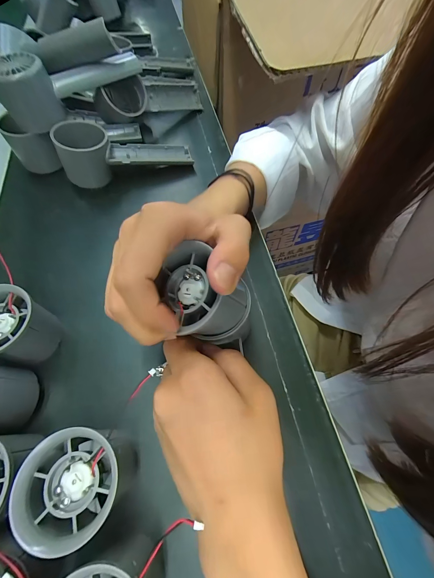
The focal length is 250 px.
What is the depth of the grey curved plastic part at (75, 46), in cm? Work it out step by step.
Edges: (40, 59), (111, 35)
Physical size: about 8.9 cm
Size in the image = sqrt((111 - 40)^2 + (59 - 35)^2) = 75 px
Depth = focal length * physical size / size in the image = 250 * 8.9 / 75 = 29.7 cm
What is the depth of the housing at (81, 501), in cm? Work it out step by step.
Edges: (104, 434), (23, 550)
Physical size: about 9.1 cm
Size in the image = sqrt((104 - 23)^2 + (550 - 434)^2) = 141 px
Depth = focal length * physical size / size in the image = 250 * 9.1 / 141 = 16.1 cm
